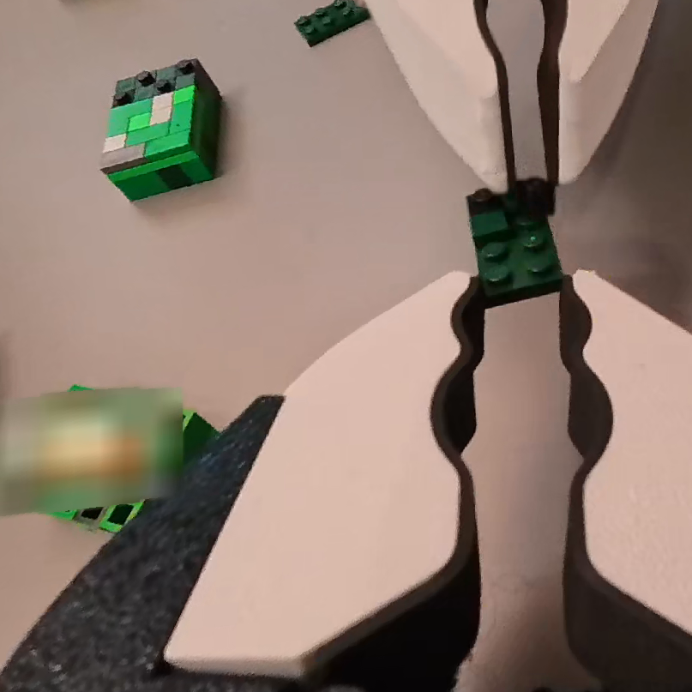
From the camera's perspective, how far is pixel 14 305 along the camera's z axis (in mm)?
263

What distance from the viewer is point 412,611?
68 millimetres

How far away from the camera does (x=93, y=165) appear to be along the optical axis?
29.3cm

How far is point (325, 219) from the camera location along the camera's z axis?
23.4 cm

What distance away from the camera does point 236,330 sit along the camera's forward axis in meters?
0.22

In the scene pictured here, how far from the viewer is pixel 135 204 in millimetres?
272

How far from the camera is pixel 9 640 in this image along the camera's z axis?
194 mm
